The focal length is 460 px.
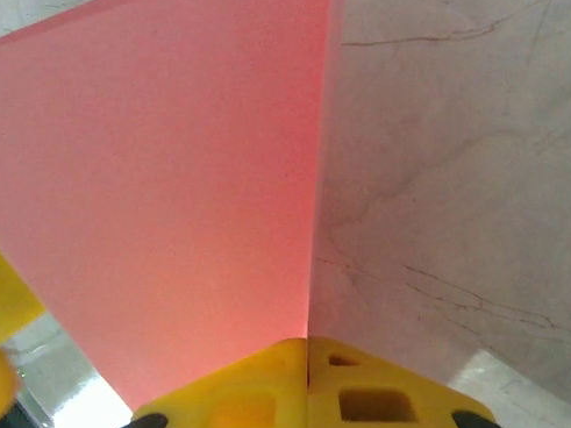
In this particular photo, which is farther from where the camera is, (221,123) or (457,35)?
(221,123)

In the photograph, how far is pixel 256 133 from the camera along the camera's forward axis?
118 mm

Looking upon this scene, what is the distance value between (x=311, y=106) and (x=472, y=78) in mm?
38

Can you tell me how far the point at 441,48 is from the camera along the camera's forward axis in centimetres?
8.3

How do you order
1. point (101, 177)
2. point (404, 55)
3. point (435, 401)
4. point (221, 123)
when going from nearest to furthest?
1. point (435, 401)
2. point (404, 55)
3. point (221, 123)
4. point (101, 177)

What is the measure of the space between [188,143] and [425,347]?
0.083 meters

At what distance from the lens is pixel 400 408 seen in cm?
7.1

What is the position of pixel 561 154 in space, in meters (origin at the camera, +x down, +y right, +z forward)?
(-0.010, 0.047, 0.075)

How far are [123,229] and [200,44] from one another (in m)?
0.071

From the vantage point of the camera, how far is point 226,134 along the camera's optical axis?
124 millimetres

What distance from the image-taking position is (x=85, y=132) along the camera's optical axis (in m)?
0.157

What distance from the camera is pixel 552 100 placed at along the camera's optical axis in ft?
0.242

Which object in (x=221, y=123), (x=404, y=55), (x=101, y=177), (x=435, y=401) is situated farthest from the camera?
(x=101, y=177)

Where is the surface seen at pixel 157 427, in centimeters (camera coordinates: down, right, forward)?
(2.8, -1.7, 6.3)

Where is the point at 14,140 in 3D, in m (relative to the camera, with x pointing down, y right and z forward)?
(-0.029, -0.105, 0.178)

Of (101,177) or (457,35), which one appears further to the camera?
(101,177)

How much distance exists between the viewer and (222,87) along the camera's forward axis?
0.120m

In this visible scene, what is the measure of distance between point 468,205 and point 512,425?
0.048m

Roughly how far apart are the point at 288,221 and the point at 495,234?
0.052m

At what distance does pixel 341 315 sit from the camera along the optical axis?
0.119 m

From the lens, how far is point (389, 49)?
0.090 metres

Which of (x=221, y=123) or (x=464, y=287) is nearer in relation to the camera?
(x=464, y=287)

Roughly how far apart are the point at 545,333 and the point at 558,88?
45 mm
